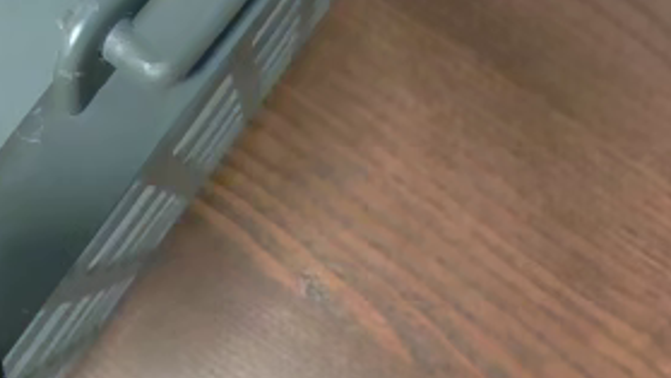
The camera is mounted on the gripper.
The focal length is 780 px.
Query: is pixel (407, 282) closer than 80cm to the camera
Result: Yes
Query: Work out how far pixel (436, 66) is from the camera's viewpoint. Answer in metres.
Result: 0.383m
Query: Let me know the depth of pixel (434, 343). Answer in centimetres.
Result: 36.9cm
